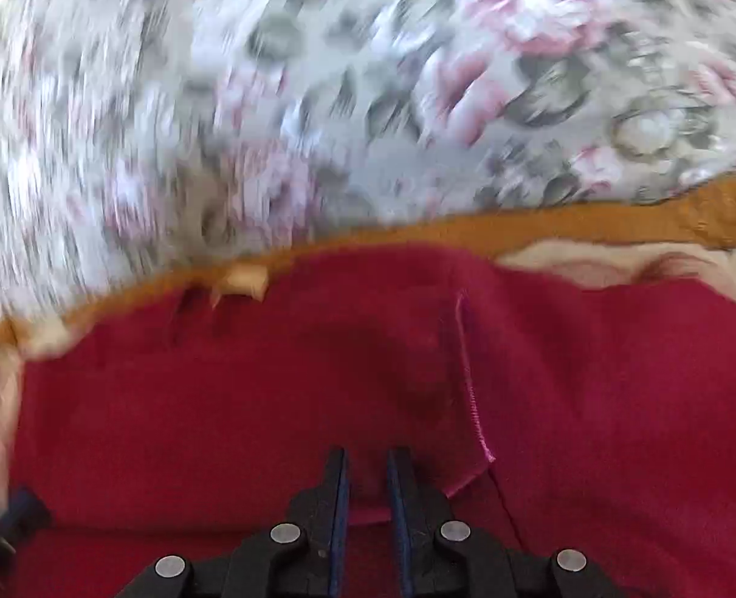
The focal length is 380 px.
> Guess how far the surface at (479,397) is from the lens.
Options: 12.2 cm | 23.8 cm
12.2 cm
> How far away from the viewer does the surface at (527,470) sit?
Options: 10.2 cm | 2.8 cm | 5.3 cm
10.2 cm
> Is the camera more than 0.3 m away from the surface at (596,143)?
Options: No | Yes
No
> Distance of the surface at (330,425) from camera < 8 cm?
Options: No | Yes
No
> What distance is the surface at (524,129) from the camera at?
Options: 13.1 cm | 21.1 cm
21.1 cm
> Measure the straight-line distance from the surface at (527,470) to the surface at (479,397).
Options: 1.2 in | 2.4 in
1.2 in
